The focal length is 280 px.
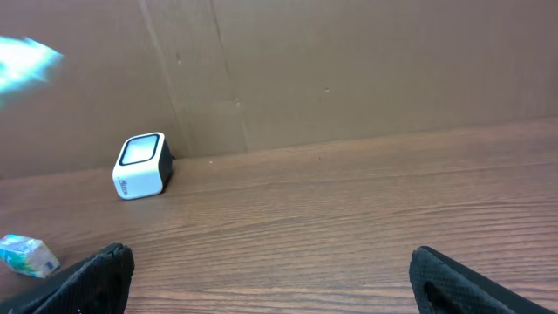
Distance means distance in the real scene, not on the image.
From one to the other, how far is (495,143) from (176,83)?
2.074ft

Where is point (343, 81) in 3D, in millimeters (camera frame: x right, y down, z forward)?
(134, -150, 570)

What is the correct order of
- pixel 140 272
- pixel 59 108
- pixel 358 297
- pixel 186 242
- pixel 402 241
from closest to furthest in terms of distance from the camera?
pixel 358 297
pixel 402 241
pixel 140 272
pixel 186 242
pixel 59 108

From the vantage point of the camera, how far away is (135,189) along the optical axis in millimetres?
536

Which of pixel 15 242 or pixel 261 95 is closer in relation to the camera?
pixel 15 242

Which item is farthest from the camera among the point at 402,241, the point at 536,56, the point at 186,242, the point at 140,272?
the point at 536,56

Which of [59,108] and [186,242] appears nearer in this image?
[186,242]

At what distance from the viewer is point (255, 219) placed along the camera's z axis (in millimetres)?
422

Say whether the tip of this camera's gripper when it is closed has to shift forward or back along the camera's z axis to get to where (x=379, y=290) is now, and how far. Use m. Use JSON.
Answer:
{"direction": "forward", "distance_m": 0.187}

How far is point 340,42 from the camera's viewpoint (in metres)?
0.539

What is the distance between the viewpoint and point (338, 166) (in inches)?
20.49

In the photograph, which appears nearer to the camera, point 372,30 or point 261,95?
point 372,30

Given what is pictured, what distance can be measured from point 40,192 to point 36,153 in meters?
0.157

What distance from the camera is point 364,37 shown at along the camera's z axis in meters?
0.530

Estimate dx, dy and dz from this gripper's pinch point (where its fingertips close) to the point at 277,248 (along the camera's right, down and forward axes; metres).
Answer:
(0.002, 0.082, 0.264)

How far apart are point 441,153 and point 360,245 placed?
26.9cm

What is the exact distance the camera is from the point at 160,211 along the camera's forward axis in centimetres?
48.7

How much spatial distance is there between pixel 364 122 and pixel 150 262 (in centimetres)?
47.1

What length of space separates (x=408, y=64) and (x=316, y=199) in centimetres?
32.4

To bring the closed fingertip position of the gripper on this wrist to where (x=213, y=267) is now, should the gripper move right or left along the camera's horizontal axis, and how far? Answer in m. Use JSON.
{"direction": "left", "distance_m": 0.078}

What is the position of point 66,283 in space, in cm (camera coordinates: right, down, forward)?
(-4.9, 3.0, 6.6)

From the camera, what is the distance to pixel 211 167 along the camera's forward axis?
61.5 cm

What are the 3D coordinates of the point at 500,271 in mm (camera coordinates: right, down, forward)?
(220, 114, 276)

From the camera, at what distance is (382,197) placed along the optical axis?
16.31 inches

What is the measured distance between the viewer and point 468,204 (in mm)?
369

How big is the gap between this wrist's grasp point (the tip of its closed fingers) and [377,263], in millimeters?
257

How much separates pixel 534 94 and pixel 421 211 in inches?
15.40
